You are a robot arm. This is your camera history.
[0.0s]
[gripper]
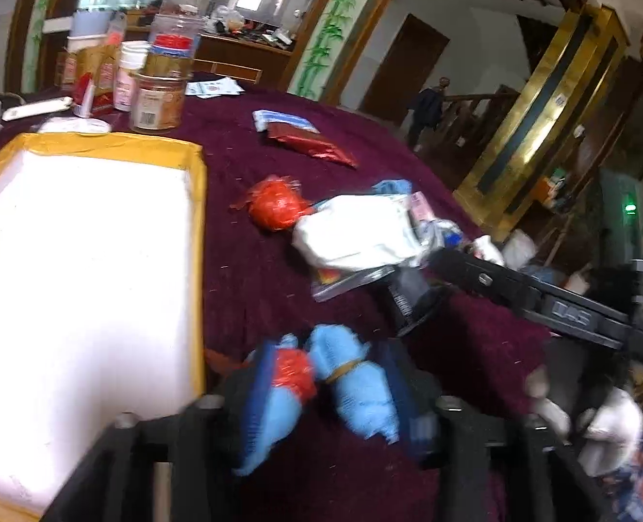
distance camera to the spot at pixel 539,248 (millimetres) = 2208
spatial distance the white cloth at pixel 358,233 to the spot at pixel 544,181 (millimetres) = 2402
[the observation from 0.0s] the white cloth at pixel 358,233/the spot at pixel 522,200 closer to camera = white cloth at pixel 358,233
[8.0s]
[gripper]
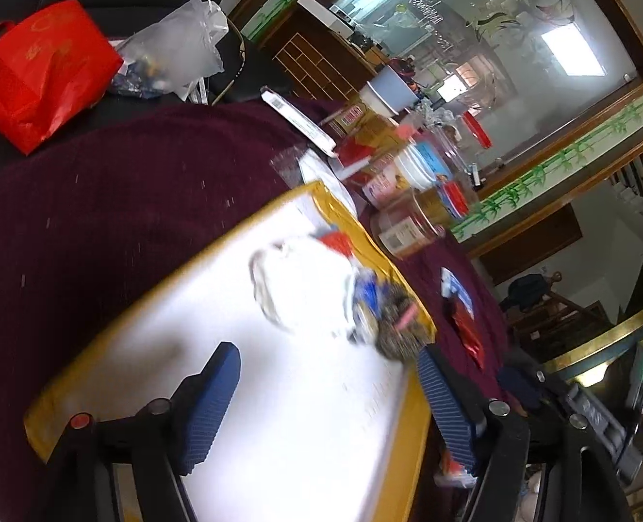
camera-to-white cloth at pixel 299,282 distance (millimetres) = 227
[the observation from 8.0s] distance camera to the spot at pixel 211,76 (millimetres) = 771
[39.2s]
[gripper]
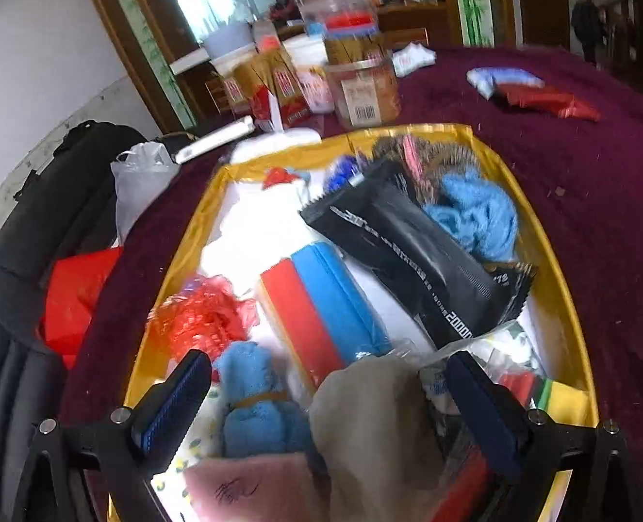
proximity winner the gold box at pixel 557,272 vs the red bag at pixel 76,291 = gold box
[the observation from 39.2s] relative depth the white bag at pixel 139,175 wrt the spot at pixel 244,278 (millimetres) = 532
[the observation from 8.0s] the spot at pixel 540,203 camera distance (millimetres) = 1151
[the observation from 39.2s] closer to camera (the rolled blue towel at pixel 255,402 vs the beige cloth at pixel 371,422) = beige cloth
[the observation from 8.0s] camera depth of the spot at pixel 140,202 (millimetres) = 181
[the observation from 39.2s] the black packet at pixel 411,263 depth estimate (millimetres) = 141
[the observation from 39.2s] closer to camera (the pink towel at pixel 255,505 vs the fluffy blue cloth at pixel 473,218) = pink towel
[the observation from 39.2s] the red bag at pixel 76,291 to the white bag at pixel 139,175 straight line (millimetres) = 372
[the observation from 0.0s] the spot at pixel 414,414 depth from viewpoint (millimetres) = 71
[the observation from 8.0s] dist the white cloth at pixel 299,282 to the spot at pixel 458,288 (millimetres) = 453
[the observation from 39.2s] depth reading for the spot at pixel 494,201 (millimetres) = 146
